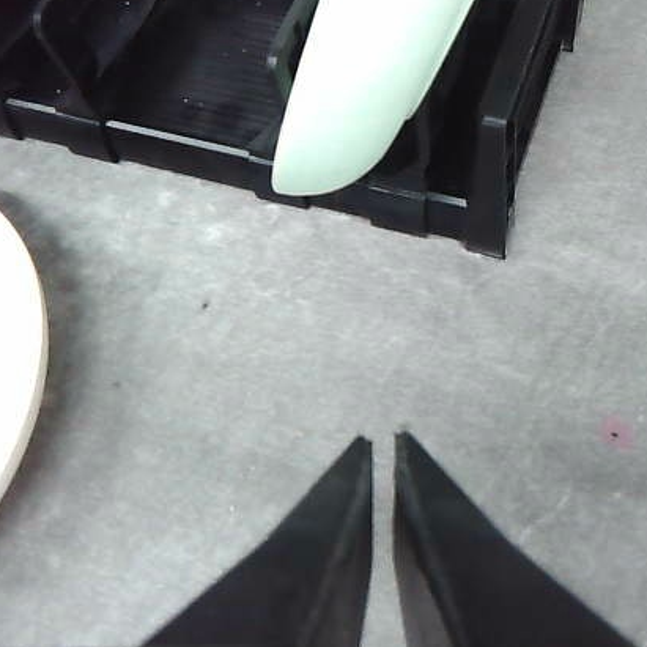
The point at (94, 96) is 3 cm above the table.
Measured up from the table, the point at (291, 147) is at 10 cm.
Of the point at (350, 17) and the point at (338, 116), the point at (350, 17) is higher.
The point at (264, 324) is 0 cm above the table.
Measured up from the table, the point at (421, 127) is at 6 cm.
